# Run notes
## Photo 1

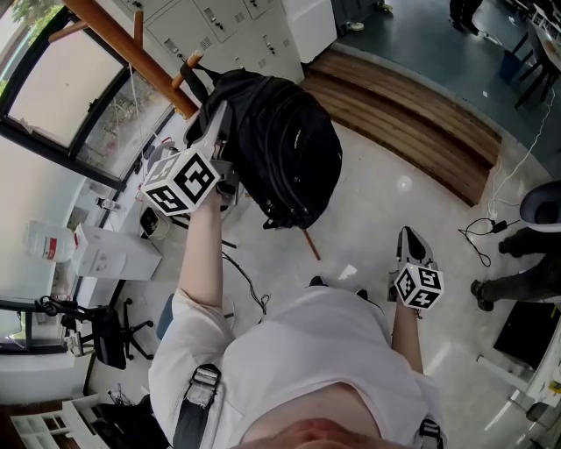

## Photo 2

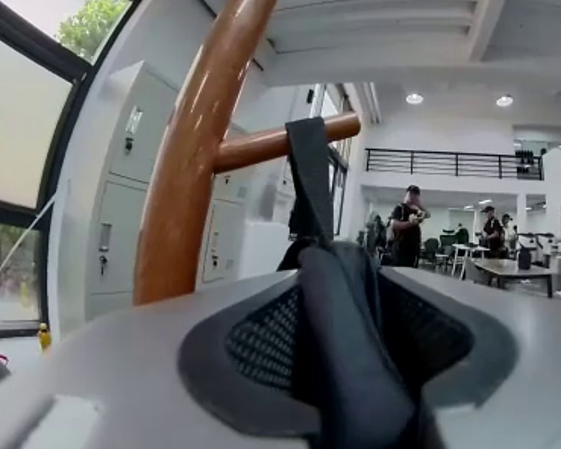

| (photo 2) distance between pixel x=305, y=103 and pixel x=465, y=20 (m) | 2.3 |
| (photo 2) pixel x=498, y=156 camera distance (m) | 3.8 |
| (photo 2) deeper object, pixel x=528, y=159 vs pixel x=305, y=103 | pixel x=528, y=159 |
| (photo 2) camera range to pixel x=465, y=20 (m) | 0.8 |
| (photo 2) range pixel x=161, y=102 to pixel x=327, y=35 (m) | 1.5 |
